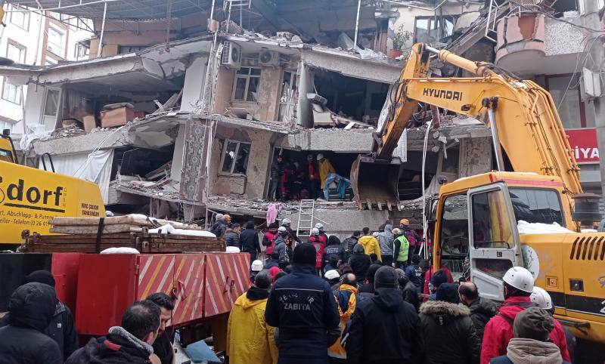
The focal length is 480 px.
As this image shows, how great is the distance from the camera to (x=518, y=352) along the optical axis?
9.66ft

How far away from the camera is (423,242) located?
1313 cm

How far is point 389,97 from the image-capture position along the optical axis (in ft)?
53.8

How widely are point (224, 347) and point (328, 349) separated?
6.08ft

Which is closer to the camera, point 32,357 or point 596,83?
point 32,357

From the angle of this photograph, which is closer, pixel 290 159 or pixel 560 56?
pixel 560 56

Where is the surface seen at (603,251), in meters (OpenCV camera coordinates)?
(2.83, 0.65, 4.54)

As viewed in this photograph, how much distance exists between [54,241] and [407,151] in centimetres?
1408

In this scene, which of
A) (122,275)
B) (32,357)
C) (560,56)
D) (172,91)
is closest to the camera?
(32,357)

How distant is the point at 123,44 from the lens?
2352 centimetres

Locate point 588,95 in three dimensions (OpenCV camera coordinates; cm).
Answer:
(548, -166, 924)

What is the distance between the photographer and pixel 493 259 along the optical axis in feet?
20.0

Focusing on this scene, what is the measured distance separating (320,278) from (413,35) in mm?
18133

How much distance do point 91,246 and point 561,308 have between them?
5017mm

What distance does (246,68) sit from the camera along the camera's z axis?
19.5m

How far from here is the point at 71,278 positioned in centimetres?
475

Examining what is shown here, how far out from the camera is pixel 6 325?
3.15 meters

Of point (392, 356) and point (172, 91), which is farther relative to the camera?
point (172, 91)

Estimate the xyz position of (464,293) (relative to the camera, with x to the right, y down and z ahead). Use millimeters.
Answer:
(1771, 1218, 5273)

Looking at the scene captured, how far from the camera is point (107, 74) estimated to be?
66.3ft

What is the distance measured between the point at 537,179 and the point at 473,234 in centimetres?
109

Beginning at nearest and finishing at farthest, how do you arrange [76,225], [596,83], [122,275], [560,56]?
[122,275], [76,225], [596,83], [560,56]

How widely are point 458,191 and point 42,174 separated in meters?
6.04
